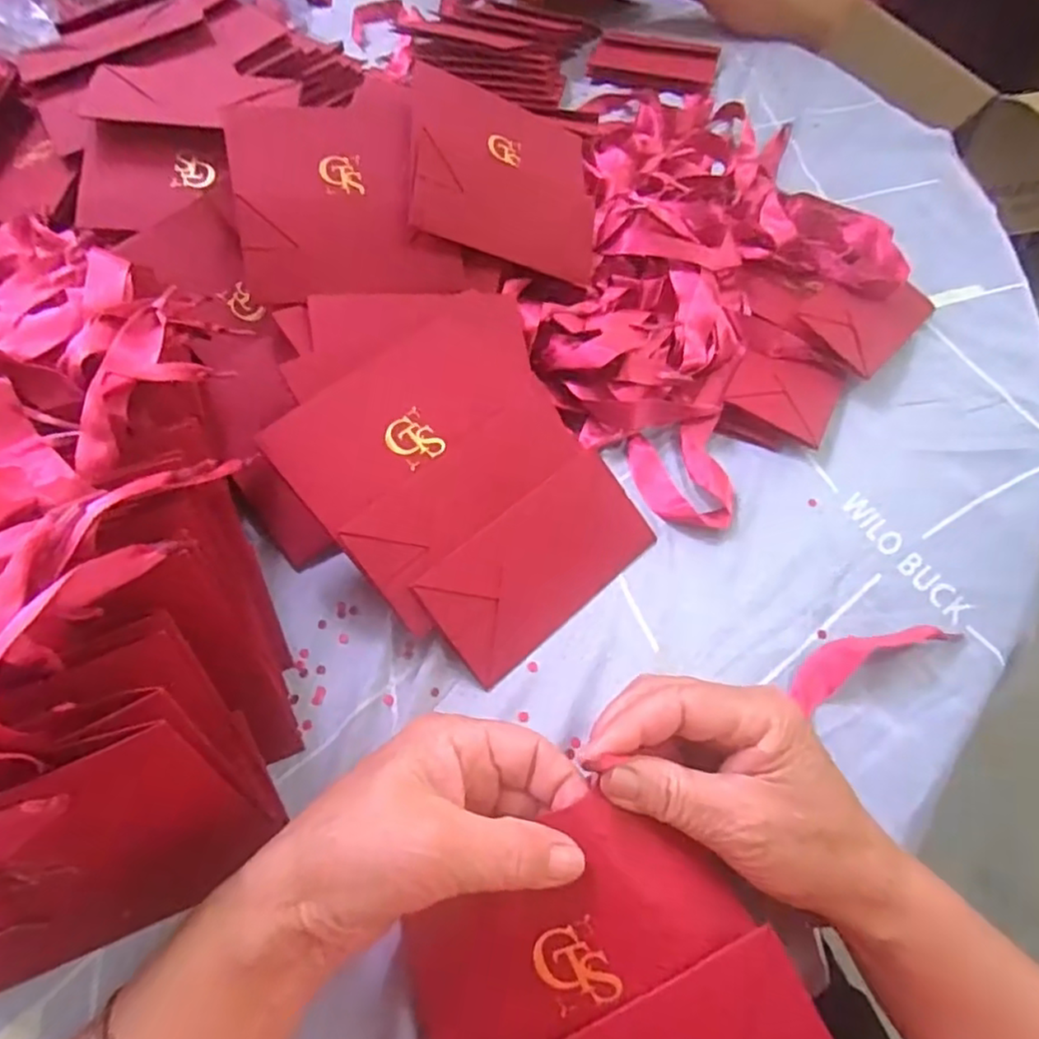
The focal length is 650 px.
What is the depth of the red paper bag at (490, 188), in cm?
46.5
